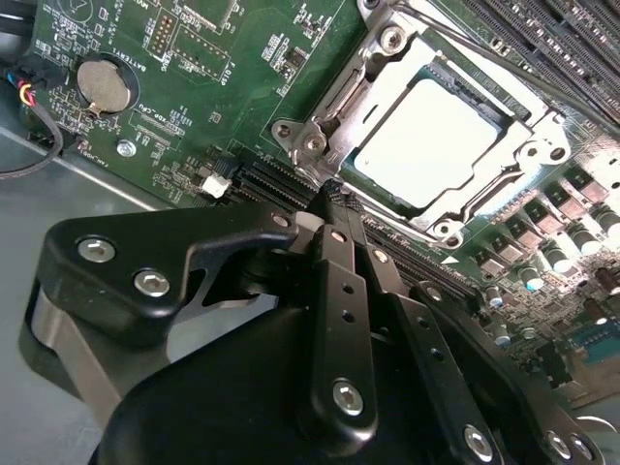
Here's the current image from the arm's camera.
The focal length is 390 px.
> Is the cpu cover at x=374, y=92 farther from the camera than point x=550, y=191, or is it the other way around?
point x=550, y=191
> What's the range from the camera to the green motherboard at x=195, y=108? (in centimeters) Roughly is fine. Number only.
15
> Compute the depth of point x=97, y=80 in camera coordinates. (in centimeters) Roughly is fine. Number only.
14
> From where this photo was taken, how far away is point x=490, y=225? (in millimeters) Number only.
174
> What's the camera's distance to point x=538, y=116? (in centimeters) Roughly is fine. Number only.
14
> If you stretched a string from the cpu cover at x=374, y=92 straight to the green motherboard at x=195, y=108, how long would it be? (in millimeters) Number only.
70
